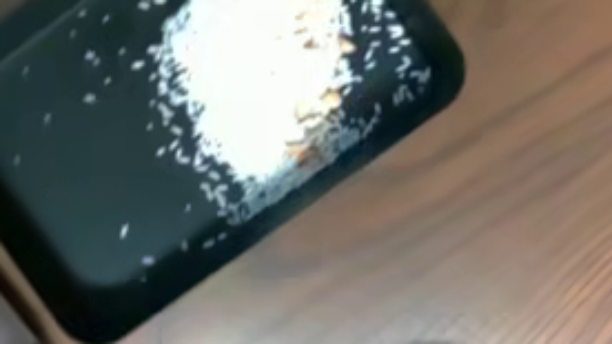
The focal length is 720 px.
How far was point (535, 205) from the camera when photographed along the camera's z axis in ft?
1.460

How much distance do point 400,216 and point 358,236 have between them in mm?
28

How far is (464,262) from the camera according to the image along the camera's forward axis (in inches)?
17.51

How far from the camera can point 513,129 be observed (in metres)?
0.442

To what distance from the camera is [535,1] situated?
1.434ft

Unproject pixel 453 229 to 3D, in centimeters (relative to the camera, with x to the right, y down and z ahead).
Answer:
(8.6, 3.4, 44.3)

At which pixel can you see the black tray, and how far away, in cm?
[56, 189], 42.7 cm

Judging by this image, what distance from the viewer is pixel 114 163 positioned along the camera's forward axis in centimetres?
42.8

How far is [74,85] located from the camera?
42.4cm

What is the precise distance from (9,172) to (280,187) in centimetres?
16.6

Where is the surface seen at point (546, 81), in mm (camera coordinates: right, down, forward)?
(140, -54, 441)

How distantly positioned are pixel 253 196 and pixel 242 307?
0.068m

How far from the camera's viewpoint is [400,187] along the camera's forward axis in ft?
1.444

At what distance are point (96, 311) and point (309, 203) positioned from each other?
0.478 feet

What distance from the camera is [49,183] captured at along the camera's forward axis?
1.399 feet
